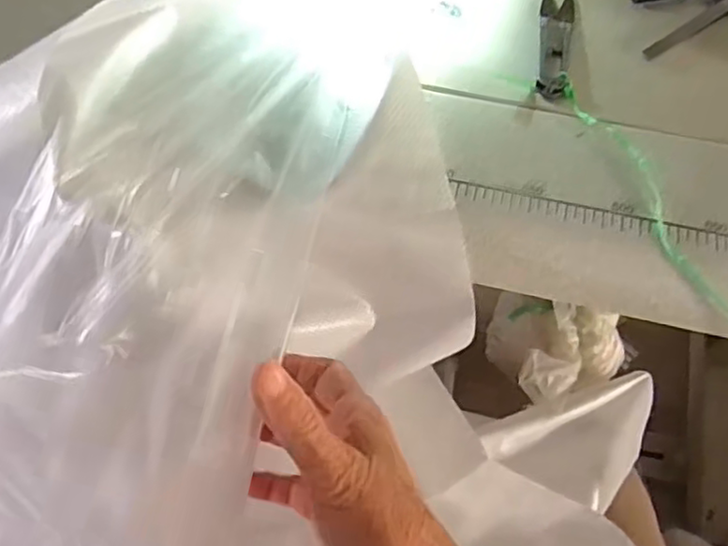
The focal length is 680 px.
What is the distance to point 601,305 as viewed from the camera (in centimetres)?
36.8

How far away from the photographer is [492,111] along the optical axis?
1.309 feet

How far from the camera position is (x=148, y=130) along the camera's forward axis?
0.37 m

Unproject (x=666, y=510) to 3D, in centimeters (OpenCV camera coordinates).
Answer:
(41.5, 32.6, 92.6)

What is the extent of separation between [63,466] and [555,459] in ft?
1.17

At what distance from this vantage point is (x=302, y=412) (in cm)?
28.1

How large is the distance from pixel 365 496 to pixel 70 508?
6.09 inches

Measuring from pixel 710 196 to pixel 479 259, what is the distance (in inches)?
5.18

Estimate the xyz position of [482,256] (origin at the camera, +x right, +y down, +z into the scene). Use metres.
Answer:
(0.064, -0.009, 0.369)

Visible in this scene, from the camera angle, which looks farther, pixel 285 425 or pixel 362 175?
pixel 362 175

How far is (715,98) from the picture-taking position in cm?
40.0

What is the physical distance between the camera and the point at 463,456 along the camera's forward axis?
1.499ft

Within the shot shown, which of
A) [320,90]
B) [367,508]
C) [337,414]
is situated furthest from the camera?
[320,90]

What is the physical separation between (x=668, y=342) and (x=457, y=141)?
755 millimetres

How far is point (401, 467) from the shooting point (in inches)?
11.52

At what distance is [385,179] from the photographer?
0.36 m

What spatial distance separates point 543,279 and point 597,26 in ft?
0.61

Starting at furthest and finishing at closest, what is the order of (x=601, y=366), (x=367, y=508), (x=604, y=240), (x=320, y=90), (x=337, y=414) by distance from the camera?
(x=601, y=366)
(x=320, y=90)
(x=604, y=240)
(x=337, y=414)
(x=367, y=508)

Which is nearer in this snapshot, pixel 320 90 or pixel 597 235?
pixel 597 235

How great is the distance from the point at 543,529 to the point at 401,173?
199 mm

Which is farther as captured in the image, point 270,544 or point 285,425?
point 270,544

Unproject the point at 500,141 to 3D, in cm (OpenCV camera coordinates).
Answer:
(7.9, -7.6, 38.8)

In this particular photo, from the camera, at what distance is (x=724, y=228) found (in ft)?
1.19
